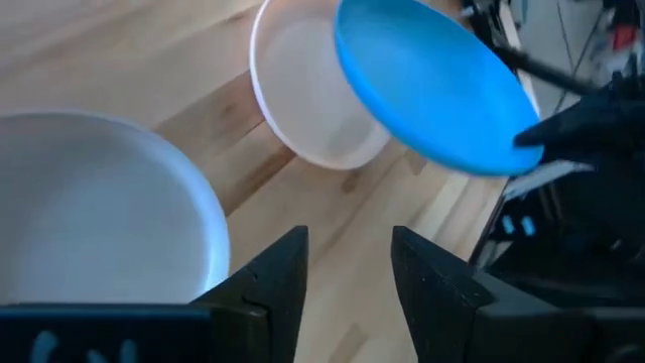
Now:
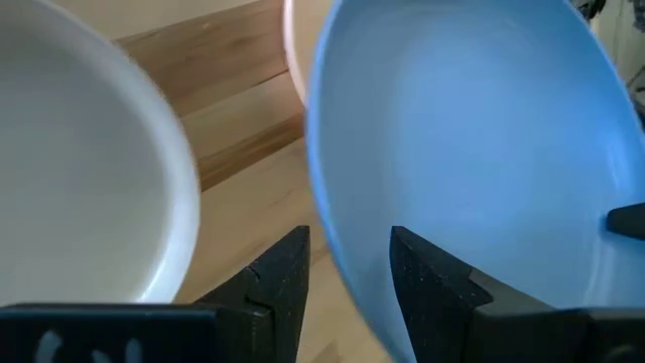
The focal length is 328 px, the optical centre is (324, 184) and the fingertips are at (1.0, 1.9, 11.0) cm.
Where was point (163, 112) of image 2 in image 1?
[190, 168]
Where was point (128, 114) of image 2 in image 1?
[166, 174]
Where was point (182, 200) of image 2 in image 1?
[213, 226]
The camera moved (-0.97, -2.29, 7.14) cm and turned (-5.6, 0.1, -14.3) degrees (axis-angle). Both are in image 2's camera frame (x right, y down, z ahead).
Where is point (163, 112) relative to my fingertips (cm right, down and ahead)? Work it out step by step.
Same point in image 1: (190, 168)
Lens distortion: small
Without the rotation = (190, 168) rotated by (5.6, -0.1, 14.3) degrees = (200, 103)
Parallax in x = 200 - 163 = 37 px
Pixels from centre = 200 - 324 = -124 px
Depth = (focal length * move right - pixels from centre * move ahead) / parallax = (328 * (-0.97) - (-124) * 7.14) / 37 = (-318.16 - (-885.36)) / 37 = 567.2 / 37 = 15.3 cm
Right of the camera = (x - centre x) * depth / focal length = (163 - 324) * 15.3 / 328 = -7.5 cm
Down from the camera = (y - centre y) * depth / focal length = (112 - 184) * 15.3 / 328 = -3.4 cm
From the fingertips = (right, down, depth) - fingertips = (-7.5, -3.4, 15.3) - (1.0, 1.9, 11.0) = (-8.5, -5.3, 4.3) cm
Would the fingertips close on that exact spot? no
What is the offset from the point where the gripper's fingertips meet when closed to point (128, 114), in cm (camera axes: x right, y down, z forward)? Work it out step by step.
Same point in image 1: (166, 174)
Lens distortion: small
Without the rotation = (166, 174) rotated by (5.6, -0.1, 14.3) degrees = (175, 102)
Parallax in x = 175 - 128 = 47 px
Pixels from centre = 175 - 324 = -149 px
Depth = (focal length * move right - pixels from centre * move ahead) / parallax = (328 * (-0.97) - (-149) * 7.14) / 47 = (-318.16 - (-1063.86)) / 47 = 745.7 / 47 = 15.9 cm
Right of the camera ~ -9.7 cm
Down from the camera ~ -3.4 cm
From the fingertips = (right, down, depth) - fingertips = (-9.7, -3.4, 15.9) - (1.0, 1.9, 11.0) = (-10.7, -5.3, 4.9) cm
Would the fingertips close on that exact spot? no
